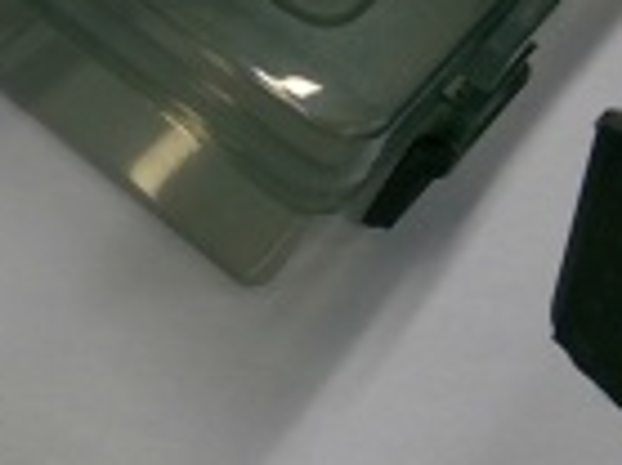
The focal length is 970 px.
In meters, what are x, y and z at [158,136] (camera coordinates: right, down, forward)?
(-0.023, -0.015, 0.148)

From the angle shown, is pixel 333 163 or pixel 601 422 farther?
pixel 601 422

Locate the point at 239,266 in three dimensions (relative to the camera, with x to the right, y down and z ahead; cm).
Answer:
(-1.2, 0.5, 15.9)

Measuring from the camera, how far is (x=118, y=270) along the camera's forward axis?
0.158 meters

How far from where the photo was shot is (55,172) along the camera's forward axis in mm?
164

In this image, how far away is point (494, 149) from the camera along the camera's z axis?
19.4 cm

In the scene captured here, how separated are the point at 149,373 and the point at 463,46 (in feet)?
0.216

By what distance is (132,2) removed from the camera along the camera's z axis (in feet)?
0.421

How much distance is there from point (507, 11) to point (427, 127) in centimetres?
1.9

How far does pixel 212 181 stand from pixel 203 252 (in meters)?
0.020

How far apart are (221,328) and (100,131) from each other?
0.124 ft

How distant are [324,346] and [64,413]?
0.144ft

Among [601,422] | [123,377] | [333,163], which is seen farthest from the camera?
[601,422]

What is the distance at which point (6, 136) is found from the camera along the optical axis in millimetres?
165

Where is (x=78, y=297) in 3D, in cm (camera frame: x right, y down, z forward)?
(-3.7, 1.1, 15.4)

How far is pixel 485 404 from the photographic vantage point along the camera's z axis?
0.547 ft

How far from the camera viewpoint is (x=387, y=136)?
13.0 cm

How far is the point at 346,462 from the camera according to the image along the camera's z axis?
6.08 inches

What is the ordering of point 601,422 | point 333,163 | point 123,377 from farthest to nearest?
1. point 601,422
2. point 123,377
3. point 333,163

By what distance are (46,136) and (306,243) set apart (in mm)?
49

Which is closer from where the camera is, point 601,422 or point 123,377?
point 123,377

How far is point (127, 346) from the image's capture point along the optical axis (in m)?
0.152
